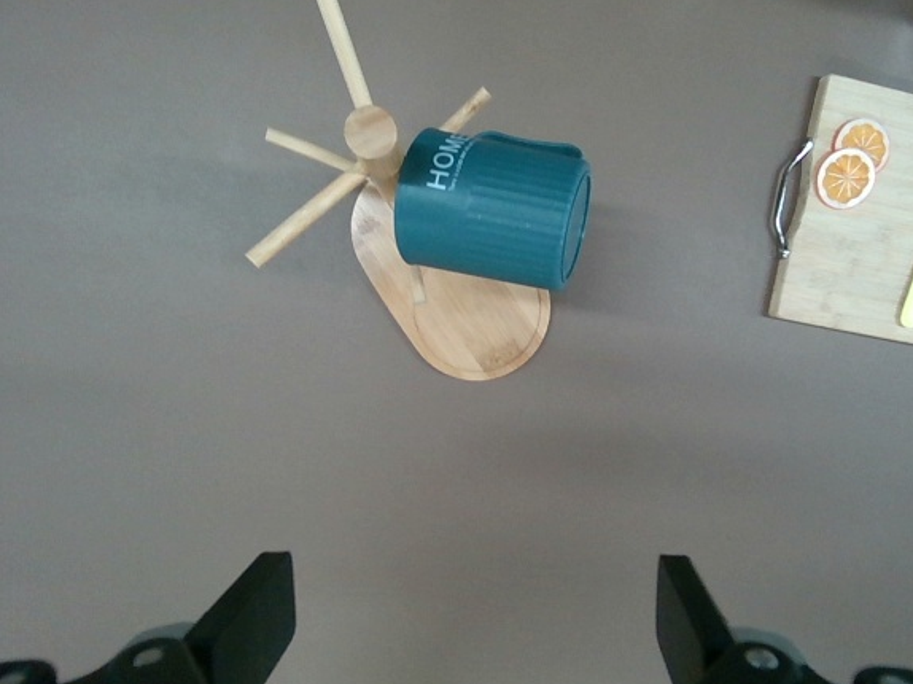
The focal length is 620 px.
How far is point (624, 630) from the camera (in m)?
0.654
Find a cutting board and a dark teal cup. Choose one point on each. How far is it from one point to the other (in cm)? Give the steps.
Cutting board: pixel (846, 272), depth ≈ 61.6 cm
Dark teal cup: pixel (493, 204), depth ≈ 33.1 cm
Offset in the image plane ≈ 34.6 cm
Depth offset = 61.6 − 33.1 = 28.5 cm
Distance = √(offset in the image plane² + depth offset²) = √(34.6² + 28.5²) = 44.8 cm
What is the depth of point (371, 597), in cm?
61.4
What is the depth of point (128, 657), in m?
0.106
